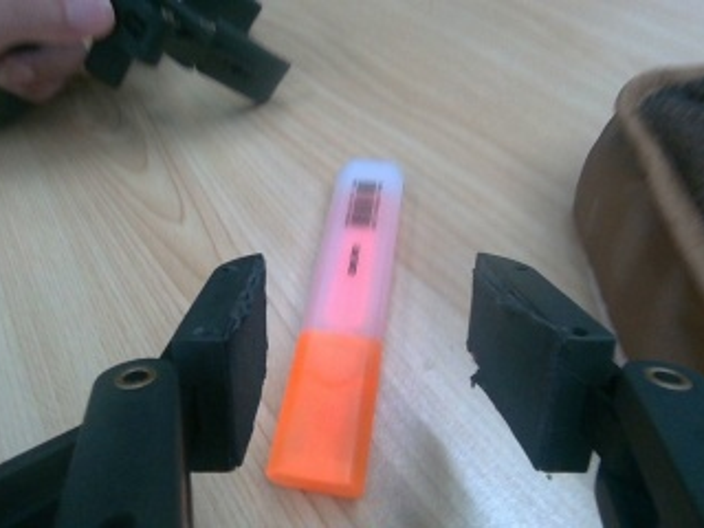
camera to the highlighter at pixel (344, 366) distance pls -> Approx. 13.2 centimetres
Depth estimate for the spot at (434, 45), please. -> Approx. 26.8 centimetres
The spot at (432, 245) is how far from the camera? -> Approx. 17.5 centimetres
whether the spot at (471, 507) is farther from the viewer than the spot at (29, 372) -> No
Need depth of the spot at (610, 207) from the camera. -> Approx. 15.5 centimetres
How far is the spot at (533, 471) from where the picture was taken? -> Approx. 12.6 centimetres
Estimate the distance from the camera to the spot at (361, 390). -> Approx. 12.8 centimetres
